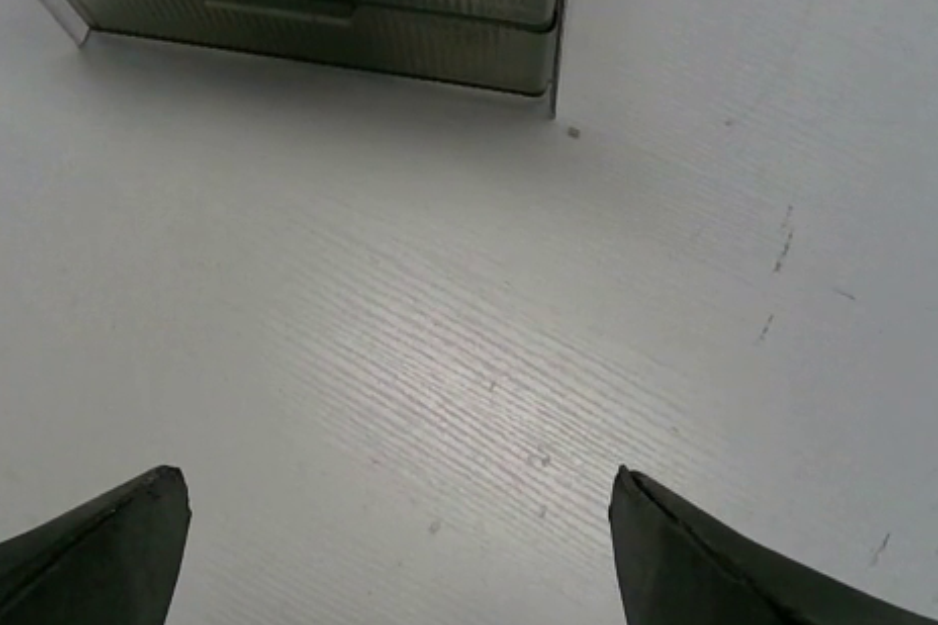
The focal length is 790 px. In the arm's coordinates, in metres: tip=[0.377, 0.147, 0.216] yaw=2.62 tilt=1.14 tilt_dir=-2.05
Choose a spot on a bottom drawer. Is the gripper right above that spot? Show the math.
Bottom drawer: at (261, 23)
Going straight down, the gripper lands at: (456, 553)
Error right in the image ≈ -0.090 m
Error up in the image ≈ 0.239 m
Image right, in the arm's axes = (cos(yaw), sin(yaw)) = (cos(2.62), sin(2.62)) = (-0.867, 0.498)
Image up, in the arm's axes = (-sin(yaw), cos(yaw)) = (-0.498, -0.867)
Move = error right × image right + error up × image up = -0.090 × (-0.867, 0.498) + 0.239 × (-0.498, -0.867) = (-0.041, -0.252) m
Goal = tip + move = (0.377, 0.147) + (-0.041, -0.252) = (0.336, -0.105) m
Distance to move = √((-0.041)² + (-0.252)²) = 0.255 m
Lined up (within 0.02 m)? 0.255 ≥ 0.02, so no
